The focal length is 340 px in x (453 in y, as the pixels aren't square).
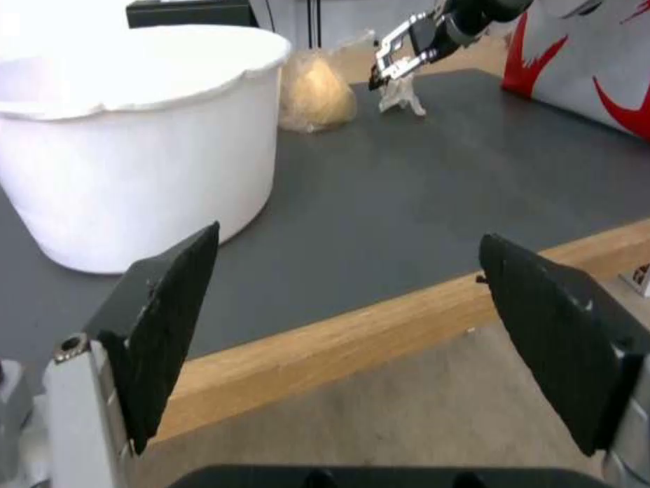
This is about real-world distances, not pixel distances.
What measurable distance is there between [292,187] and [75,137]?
0.579 ft

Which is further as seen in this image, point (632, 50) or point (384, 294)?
point (632, 50)

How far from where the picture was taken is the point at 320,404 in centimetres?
114.3

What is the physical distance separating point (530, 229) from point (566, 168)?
11.3 centimetres

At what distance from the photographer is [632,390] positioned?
70 millimetres

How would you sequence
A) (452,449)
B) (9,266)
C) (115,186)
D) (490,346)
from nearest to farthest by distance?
(115,186)
(9,266)
(452,449)
(490,346)

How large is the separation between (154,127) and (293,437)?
1028 millimetres

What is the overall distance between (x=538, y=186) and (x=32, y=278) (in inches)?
16.03

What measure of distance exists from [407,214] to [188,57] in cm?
25.4

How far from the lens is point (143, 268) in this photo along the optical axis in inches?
3.66

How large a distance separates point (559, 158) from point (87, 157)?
0.41 meters

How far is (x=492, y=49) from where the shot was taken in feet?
2.44

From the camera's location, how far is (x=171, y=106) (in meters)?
0.18

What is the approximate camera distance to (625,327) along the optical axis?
7.5 centimetres

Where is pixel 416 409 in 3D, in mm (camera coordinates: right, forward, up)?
(305, 1134, -412)

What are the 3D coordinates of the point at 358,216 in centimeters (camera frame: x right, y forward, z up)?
(2.8, 28.2, 1.8)

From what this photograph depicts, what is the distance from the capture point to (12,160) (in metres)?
0.18

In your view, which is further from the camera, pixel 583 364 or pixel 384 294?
pixel 384 294

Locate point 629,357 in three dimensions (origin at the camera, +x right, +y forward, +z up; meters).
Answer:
(0.062, 0.069, -0.017)

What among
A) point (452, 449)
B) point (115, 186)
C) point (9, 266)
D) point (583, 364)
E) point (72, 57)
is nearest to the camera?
point (583, 364)

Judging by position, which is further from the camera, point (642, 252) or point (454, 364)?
point (454, 364)

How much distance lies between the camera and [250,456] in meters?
1.03

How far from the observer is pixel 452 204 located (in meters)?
0.29
